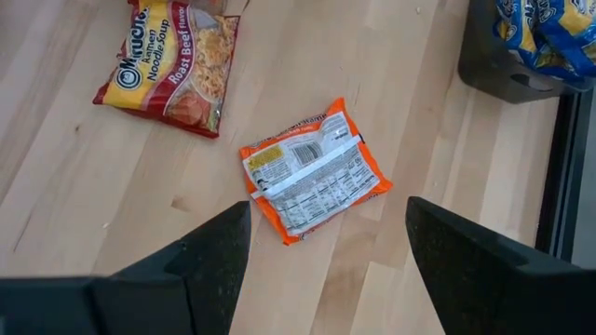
Question: The distance from the gripper fingertips to the packet located at (x=313, y=175) is what?
a) 212 mm
b) 39 mm
c) 121 mm
d) 68 mm
Answer: a) 212 mm

